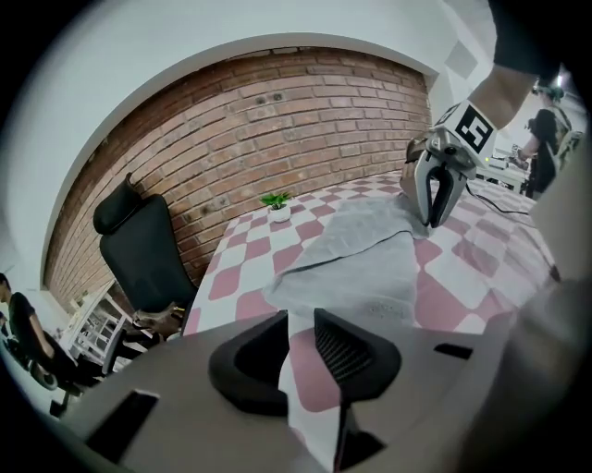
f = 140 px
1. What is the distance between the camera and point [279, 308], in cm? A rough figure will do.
It's about 18 cm away.
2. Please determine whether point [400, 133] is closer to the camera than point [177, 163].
no
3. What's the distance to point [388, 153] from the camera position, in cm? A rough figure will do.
Maybe 64 cm.
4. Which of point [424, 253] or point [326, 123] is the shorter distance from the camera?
Point [424, 253] sits closer.
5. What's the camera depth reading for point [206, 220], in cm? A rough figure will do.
Roughly 59 cm from the viewpoint.
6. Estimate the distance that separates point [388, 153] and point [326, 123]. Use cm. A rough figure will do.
It comes to 40 cm.
